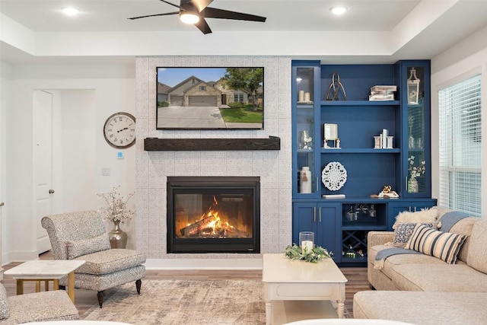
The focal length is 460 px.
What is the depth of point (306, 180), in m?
5.531
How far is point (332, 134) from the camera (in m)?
5.719
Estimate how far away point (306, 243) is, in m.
3.857
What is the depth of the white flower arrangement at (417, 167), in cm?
556.2
